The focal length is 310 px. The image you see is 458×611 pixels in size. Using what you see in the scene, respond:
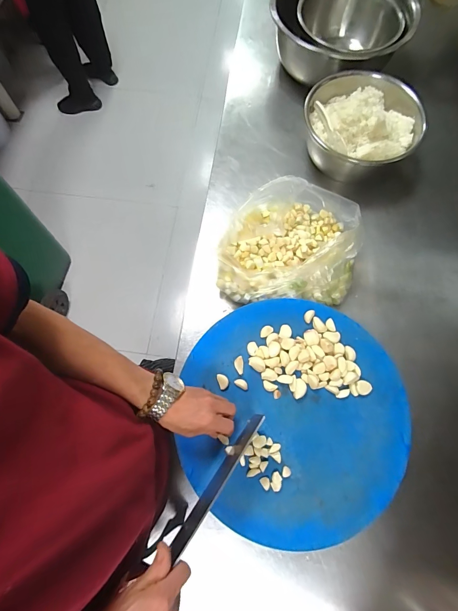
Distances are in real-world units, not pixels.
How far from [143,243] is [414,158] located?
4.560ft

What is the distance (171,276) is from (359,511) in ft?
4.752

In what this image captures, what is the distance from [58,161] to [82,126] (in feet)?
0.887

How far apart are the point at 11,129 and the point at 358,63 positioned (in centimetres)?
203.8

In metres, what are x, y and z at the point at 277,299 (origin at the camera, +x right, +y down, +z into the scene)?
(0.096, -0.011, 0.611)

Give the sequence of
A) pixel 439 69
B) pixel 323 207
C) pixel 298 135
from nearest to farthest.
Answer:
pixel 323 207
pixel 298 135
pixel 439 69

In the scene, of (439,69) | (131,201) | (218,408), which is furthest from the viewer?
(131,201)

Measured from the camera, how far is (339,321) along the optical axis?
0.595m

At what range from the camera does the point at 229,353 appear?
58.0 centimetres

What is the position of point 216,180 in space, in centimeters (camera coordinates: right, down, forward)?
(-3.1, -31.5, 78.1)

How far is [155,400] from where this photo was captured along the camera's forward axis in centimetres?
44.6

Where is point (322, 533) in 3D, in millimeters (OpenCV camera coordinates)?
(147, 360, 490)

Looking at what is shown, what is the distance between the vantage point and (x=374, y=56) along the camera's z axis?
72.6cm

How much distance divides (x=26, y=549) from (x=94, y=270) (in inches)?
65.43

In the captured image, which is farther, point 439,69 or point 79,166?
point 79,166

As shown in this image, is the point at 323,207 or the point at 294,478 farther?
the point at 323,207

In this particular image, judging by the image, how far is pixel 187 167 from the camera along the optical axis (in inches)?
75.11

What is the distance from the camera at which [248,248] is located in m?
0.662

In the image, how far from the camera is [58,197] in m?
1.648

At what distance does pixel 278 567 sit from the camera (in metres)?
0.534

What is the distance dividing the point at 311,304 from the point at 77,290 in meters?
1.455

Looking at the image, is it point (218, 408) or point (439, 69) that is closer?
point (218, 408)

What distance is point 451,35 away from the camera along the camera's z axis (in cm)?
97.8
